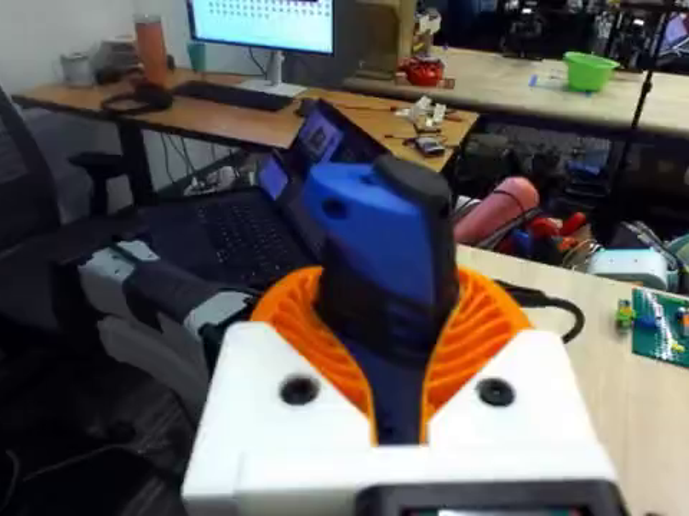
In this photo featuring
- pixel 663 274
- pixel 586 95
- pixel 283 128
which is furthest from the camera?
pixel 586 95

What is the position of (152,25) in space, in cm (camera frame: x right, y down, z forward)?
(-58.4, -71.5, 164.5)

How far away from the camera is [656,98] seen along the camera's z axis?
2068mm

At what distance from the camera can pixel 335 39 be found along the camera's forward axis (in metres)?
1.597

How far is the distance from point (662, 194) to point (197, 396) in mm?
2293

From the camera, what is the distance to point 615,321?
74.0 centimetres

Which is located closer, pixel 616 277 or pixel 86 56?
pixel 616 277

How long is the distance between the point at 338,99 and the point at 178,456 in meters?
1.185

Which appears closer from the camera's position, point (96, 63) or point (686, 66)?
point (96, 63)

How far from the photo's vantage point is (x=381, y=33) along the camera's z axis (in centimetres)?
204.1

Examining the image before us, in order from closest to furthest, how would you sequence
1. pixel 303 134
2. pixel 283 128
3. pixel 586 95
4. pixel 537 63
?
1. pixel 303 134
2. pixel 283 128
3. pixel 586 95
4. pixel 537 63

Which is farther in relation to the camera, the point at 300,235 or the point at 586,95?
the point at 586,95

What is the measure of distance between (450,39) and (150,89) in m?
2.038

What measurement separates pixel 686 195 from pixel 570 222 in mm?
1469

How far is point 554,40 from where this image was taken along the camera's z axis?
2837 millimetres

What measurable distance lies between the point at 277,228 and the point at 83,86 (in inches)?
45.23

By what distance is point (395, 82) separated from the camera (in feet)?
6.818

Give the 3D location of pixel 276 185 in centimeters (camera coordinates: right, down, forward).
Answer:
(-13.0, -14.1, 102.7)

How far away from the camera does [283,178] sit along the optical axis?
1.021 metres

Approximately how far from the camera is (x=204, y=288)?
0.449 metres

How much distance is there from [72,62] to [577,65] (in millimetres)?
1843

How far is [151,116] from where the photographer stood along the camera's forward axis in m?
1.512

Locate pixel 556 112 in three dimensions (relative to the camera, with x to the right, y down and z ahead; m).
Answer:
(0.772, -0.532, 1.854)
